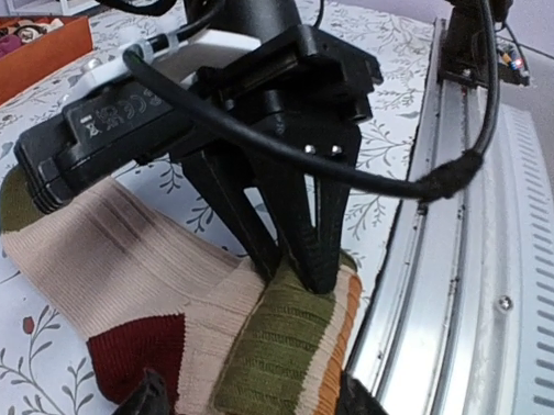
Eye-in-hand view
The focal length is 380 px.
Question: What's the distance from my viewpoint to the metal rail at (472, 277), in centimeters?
Answer: 20.1 centimetres

Question: I need to know which is nearer the camera, the socks at (136, 266) or the spot at pixel (269, 292).
Answer: The spot at pixel (269, 292)

Question: For this image, is the spot at pixel (225, 45) less than 9 centimetres away from the camera? Reply YES or NO.
Answer: NO

